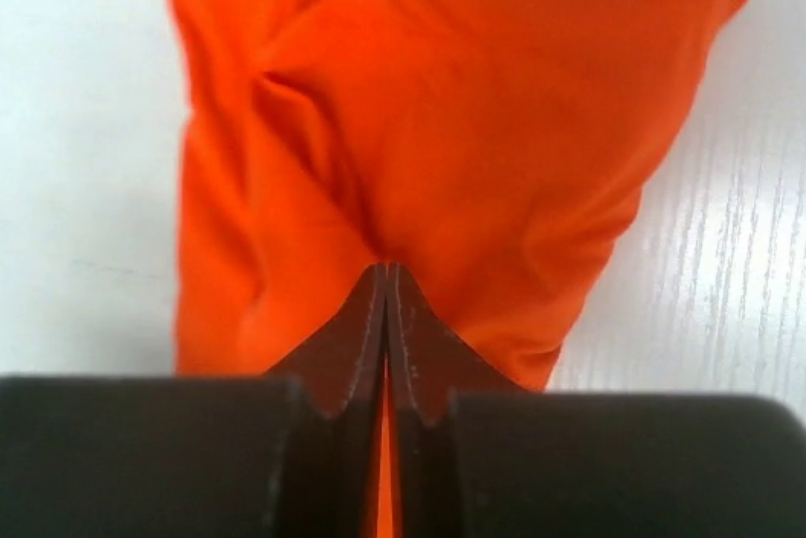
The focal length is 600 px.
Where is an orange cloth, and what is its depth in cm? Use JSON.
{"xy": [463, 121], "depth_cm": 20.9}
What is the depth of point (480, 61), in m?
0.20
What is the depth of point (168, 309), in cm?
29.5
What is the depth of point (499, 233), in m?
0.21
